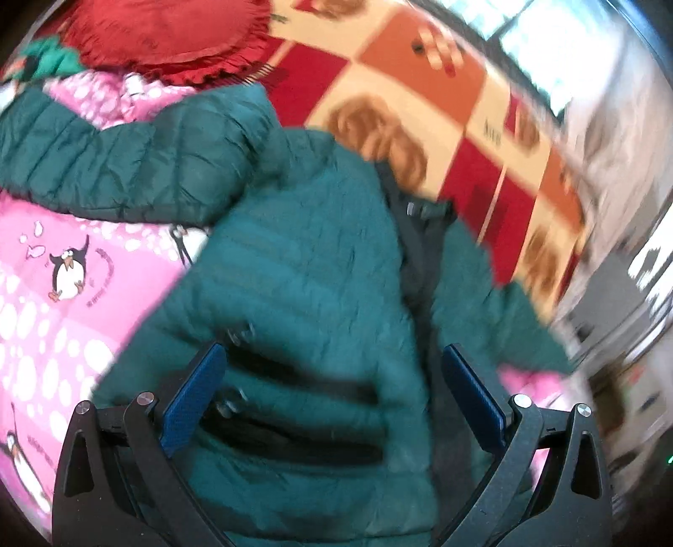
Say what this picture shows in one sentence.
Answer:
The picture shows a green quilted jacket laid out on pink patterned fabric in front of a two-fingered gripper.
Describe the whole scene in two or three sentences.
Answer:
A dark green quilted jacket lies spread out on pink fabric printed with penguins and pale spots. Behind it are a red ruffled cushion and a checked fabric in red, orange and cream, with a bright window at the top right. Two black gripper fingers with blue pads reach in from the bottom of the view.
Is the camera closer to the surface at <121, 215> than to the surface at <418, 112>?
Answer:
yes
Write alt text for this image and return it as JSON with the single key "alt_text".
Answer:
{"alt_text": "A dark green quilted jacket spread out on pink penguin-print fabric, with two black gripper fingers in the foreground."}
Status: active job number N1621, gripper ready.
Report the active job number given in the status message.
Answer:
Job number N1621
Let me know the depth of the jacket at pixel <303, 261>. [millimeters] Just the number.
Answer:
225
